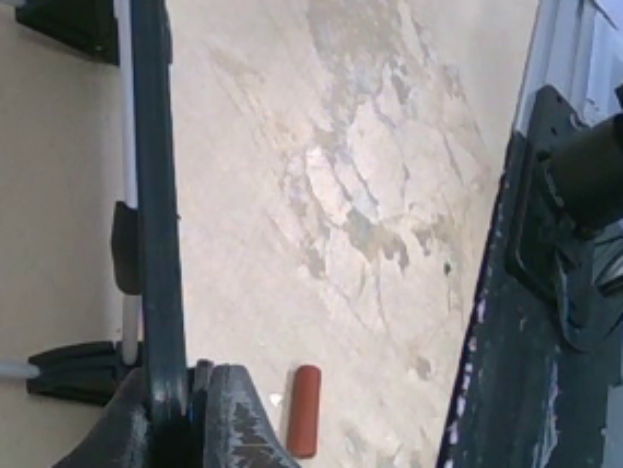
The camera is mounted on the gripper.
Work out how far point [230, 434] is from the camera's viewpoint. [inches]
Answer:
4.4 in
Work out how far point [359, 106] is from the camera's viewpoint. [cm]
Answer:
54.0 cm
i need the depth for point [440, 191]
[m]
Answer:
0.564 m
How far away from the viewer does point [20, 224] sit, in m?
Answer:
0.345 m
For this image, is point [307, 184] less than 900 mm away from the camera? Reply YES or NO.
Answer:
YES
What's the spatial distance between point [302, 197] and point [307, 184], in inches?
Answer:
0.4 in
